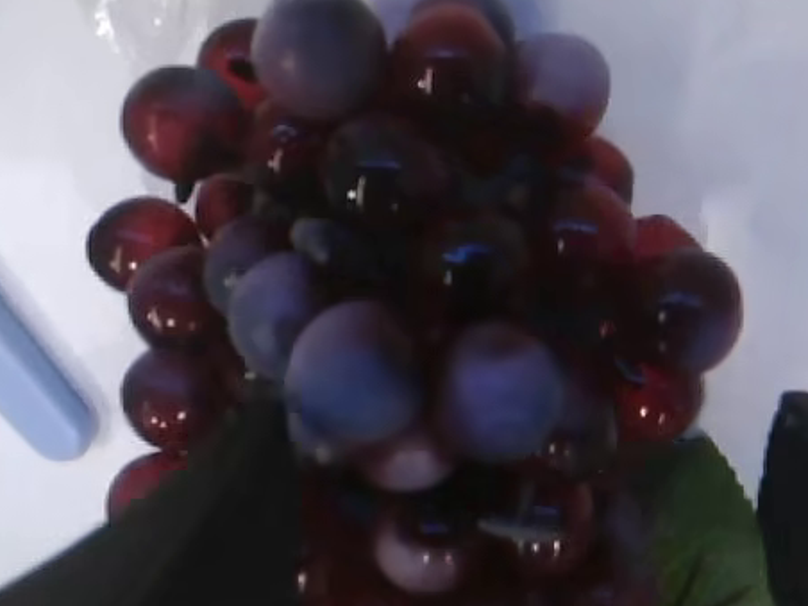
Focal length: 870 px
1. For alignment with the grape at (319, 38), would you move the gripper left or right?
Left.
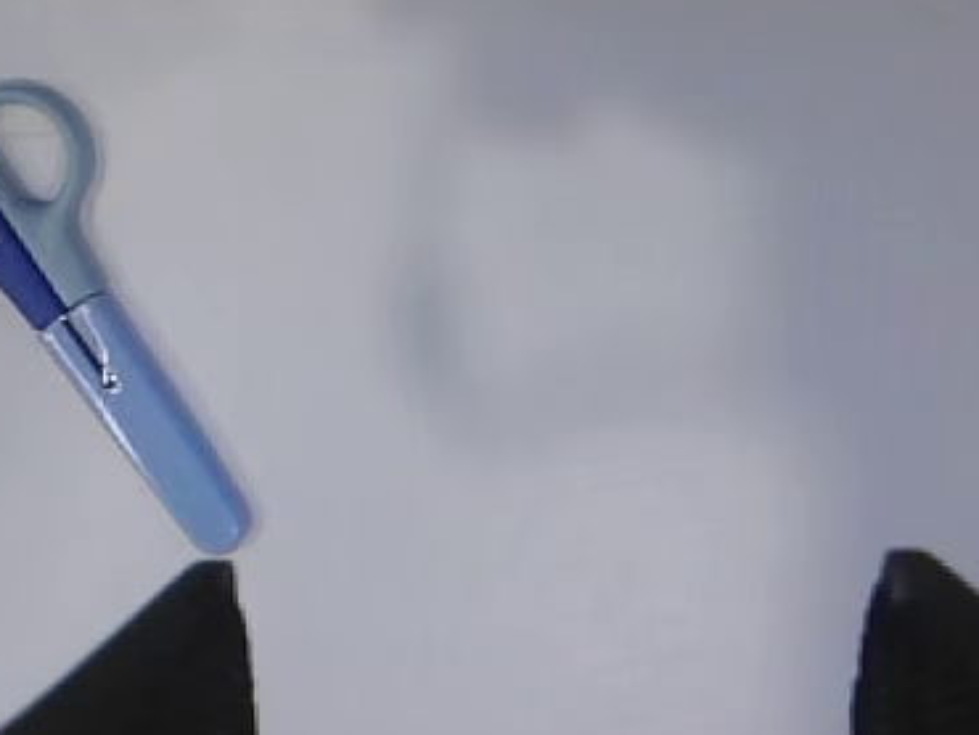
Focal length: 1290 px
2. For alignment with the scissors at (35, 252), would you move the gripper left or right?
Left.
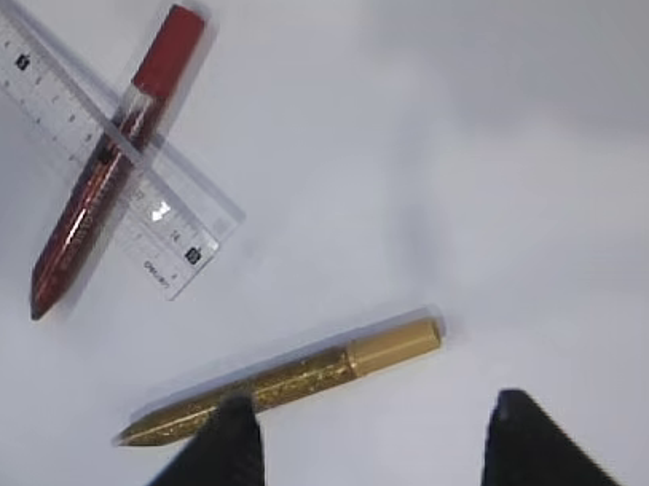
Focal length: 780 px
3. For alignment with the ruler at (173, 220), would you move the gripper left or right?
Left.
